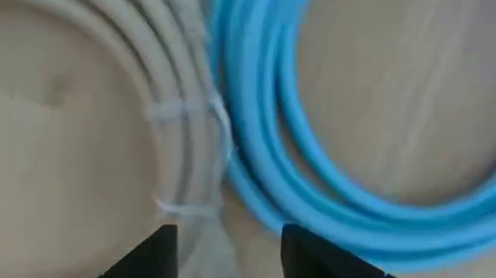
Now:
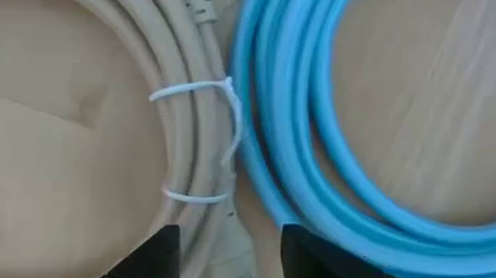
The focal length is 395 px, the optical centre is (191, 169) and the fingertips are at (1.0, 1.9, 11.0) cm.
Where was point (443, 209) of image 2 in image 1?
[401, 191]
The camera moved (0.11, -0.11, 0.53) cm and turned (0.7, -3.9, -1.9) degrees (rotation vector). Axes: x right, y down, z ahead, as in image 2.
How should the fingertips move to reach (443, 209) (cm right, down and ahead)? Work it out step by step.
Same point in image 1: (401, 191)
Lens distortion: small
Without the rotation = (401, 191) rotated by (-0.7, 3.9, 1.9) degrees = (436, 205)
Shift in x = 436 - 443 = -7 px, too small to triangulate
Estimated depth ≈ 14.1 cm
Right of the camera = (x - centre x) × depth / focal length = (443 - 191) × 14.1 / 395 = 9.0 cm
Down from the camera = (y - centre y) × depth / focal length = (209 - 169) × 14.1 / 395 = 1.4 cm
Offset = (right, down, depth) - fingertips = (9.0, 1.4, 14.1) - (1.0, 1.9, 11.0) = (8.0, -0.5, 3.1) cm
Between the fingers? no
